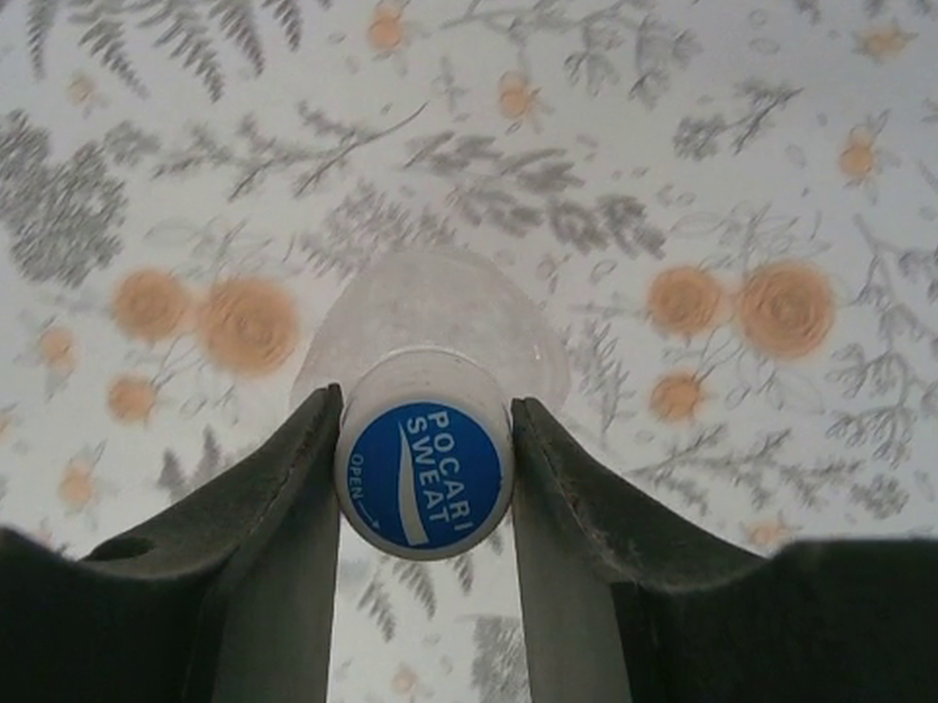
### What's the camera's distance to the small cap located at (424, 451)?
About 11.6 cm from the camera.

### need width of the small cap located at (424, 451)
About 2.7 cm, judging by the image.

